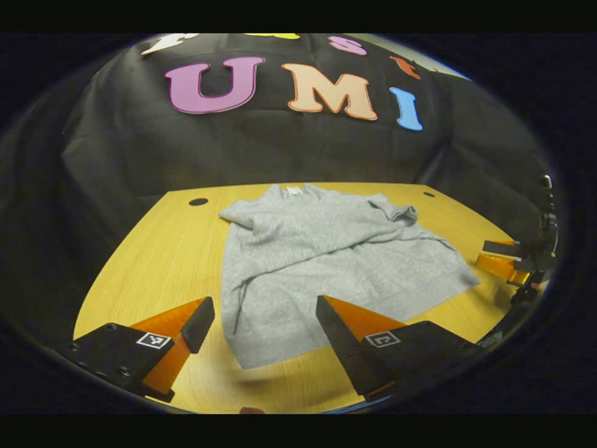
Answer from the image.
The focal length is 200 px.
Estimate the camera's range to the surface at (157,247). Report lengths in cm. Use a full sentence.
Along the camera's viewing axis, the surface at (157,247) is 28.8 cm out.
Pick the nearer of the surface at (338,323) and the surface at (122,286). Use a full sentence.
Of the surface at (338,323) and the surface at (122,286), the lower depth value goes to the surface at (338,323).
Which is nearer to us in this shot, the surface at (413,164) or the surface at (333,120)? Use a full sentence.
In this photo, of the surface at (413,164) and the surface at (333,120), the one closer to the camera is the surface at (333,120).
Need depth of the surface at (280,147) from the camera. Report lengths in cm. Use a full sentence.
The surface at (280,147) is at a depth of 62.6 cm.
